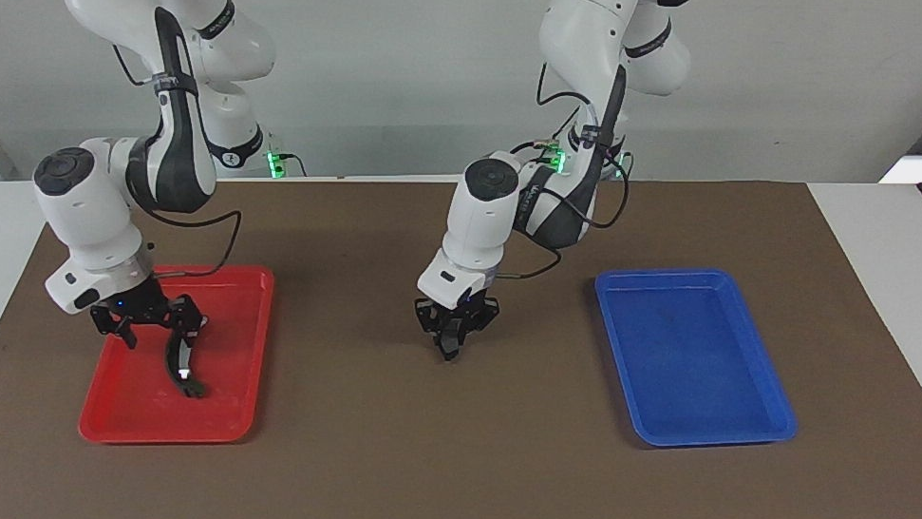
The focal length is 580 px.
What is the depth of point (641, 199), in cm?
122.2
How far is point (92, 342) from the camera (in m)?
0.999
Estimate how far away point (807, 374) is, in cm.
99.5
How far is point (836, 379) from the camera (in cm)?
99.0
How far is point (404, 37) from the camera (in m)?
1.650
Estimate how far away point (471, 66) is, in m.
1.738
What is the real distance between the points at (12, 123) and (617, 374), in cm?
193.5
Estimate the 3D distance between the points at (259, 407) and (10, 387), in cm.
41.0
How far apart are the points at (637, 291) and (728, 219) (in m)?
0.301
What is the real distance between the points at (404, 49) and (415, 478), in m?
1.266
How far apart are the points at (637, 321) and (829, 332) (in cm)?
34.5
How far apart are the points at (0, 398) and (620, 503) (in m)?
0.983
